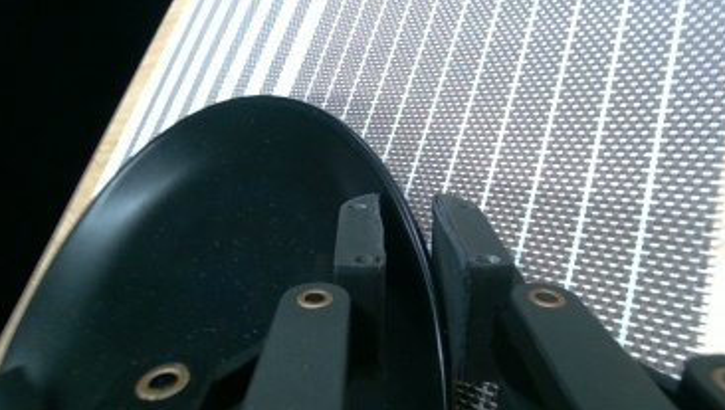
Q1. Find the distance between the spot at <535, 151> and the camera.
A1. 114 millimeters

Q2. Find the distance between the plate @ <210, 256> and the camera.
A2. 175 millimeters

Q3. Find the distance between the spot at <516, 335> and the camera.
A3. 65 millimeters

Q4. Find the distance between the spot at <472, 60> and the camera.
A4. 139 millimeters

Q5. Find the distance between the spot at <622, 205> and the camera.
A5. 98 millimeters

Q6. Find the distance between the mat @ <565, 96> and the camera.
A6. 115 millimeters

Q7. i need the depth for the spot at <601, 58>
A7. 114 millimeters

